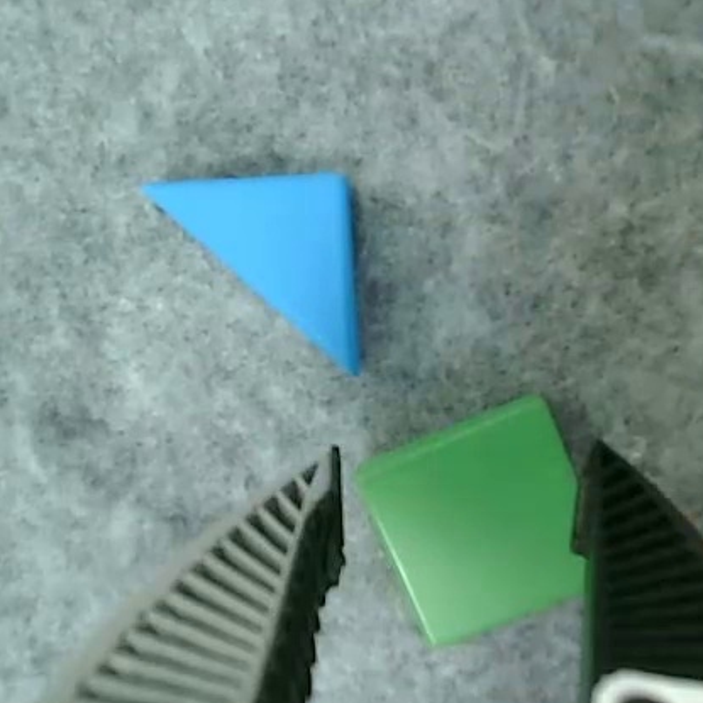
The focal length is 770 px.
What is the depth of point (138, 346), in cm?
12.9
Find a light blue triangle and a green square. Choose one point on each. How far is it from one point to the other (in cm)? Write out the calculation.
Light blue triangle: pixel (283, 251), depth ≈ 11.7 cm
Green square: pixel (473, 541), depth ≈ 12.4 cm
Difference across the image ≈ 5.4 cm
Depth difference = 12.4 - 11.7 = 0.7 cm
Straight-line distance = √(difference across the image² + depth difference²) = √(5.4² + 0.7²) = 5.4 cm
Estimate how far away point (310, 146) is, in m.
0.119
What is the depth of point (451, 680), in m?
0.143
